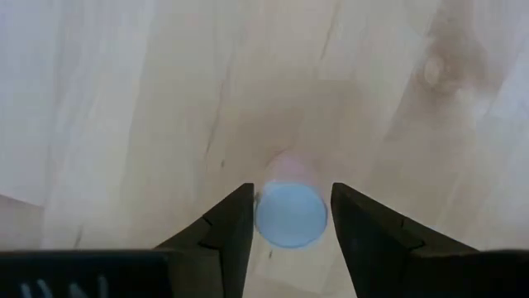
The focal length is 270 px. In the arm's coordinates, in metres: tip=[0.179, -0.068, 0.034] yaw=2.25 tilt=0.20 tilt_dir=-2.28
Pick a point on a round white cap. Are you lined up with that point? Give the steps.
Round white cap: pixel (290, 213)
Where the gripper would land: (291, 198)
Error right in the image: about -0.001 m
Error up in the image: about 0.000 m
Image right, in the arm's axes = (cos(yaw), sin(yaw)) = (cos(2.25), sin(2.25)) = (-0.628, 0.778)
Image up, in the arm's axes = (-sin(yaw), cos(yaw)) = (-0.778, -0.628)
Move = error right * image right + error up * image up = -0.001 * (-0.628, 0.778) + 0.000 * (-0.778, -0.628) = (0.001, -0.001) m
New position = tip + move = (0.179, -0.068) + (0.001, -0.001) = (0.180, -0.069) m
Length of the move = sqrt(0.001^2 + (-0.001)^2) = 0.001 m
Lined up (within 0.02 m)? 0.001 < 0.02, so yes
